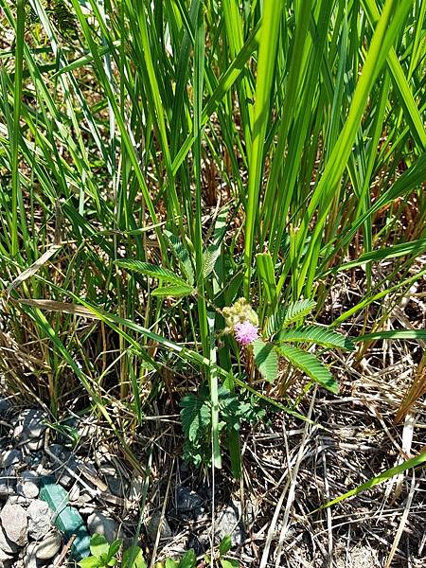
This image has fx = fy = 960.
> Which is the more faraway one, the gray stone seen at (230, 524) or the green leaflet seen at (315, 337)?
the gray stone
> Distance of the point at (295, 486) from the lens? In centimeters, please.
74.1 cm
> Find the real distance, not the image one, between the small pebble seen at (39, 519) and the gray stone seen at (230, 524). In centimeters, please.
14.4 cm
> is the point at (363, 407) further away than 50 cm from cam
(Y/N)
Y
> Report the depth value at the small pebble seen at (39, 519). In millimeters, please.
723 mm
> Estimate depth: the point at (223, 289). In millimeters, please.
700 mm
